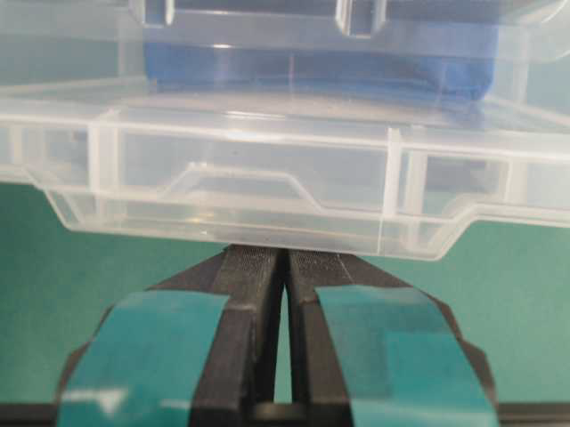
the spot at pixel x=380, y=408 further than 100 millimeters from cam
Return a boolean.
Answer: false
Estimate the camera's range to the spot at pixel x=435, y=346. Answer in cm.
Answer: 7.3 centimeters
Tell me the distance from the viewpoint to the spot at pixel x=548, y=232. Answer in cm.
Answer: 27.7 centimeters
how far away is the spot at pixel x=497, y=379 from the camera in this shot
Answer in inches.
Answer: 11.7 inches
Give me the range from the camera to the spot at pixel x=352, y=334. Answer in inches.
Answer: 3.0 inches
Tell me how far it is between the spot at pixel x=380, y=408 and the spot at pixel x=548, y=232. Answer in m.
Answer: 0.248 meters
